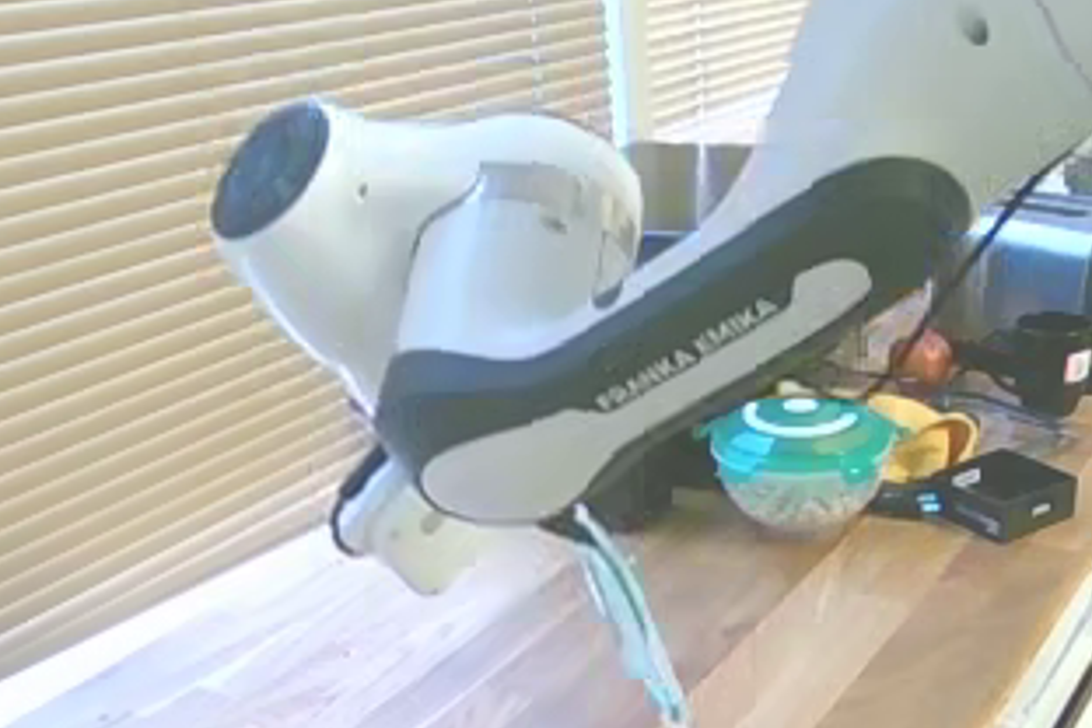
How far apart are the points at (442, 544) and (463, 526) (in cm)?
1.5
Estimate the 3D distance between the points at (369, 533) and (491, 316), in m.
0.211
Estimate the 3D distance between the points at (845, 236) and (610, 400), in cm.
11.1
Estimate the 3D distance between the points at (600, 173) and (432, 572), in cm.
26.3
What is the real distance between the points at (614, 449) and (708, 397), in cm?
4.8
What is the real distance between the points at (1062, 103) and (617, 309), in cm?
16.2
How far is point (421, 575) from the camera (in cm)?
75.3
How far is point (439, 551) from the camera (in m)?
0.753
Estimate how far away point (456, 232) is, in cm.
56.2
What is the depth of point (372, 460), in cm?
70.3
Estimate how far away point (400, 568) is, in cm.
73.9
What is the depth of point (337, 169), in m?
0.562
